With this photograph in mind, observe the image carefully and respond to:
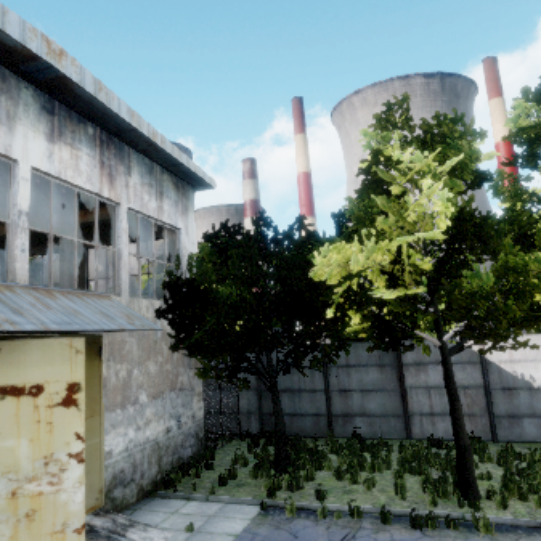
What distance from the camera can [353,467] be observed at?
16150 millimetres

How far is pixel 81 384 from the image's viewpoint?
26.4 ft

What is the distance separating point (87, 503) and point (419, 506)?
780 centimetres

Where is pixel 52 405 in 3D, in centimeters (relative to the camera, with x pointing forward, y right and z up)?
(784, -346, -211)

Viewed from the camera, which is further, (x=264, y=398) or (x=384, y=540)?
(x=264, y=398)

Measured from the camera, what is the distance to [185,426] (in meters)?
16.9

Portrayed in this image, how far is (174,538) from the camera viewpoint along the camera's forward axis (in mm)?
11221

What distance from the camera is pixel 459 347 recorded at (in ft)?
46.2

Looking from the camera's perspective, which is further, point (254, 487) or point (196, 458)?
point (196, 458)

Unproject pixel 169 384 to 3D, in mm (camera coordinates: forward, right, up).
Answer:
(16023, -3241, -3519)

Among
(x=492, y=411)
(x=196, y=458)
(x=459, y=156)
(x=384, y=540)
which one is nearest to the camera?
(x=384, y=540)

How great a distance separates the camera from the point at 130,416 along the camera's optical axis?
44.8 feet

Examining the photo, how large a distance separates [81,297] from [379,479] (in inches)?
394

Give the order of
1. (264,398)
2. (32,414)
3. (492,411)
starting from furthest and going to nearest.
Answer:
(264,398) > (492,411) > (32,414)

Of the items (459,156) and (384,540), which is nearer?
(384,540)

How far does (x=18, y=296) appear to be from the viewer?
9082 mm

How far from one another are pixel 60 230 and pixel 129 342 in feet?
17.9

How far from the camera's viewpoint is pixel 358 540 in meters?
11.2

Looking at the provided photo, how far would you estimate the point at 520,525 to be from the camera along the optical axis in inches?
469

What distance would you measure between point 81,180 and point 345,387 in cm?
1392

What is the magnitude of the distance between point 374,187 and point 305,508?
8.58 metres

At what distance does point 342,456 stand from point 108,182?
11.2 meters

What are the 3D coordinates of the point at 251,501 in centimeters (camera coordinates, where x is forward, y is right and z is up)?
(1340, -59, -577)
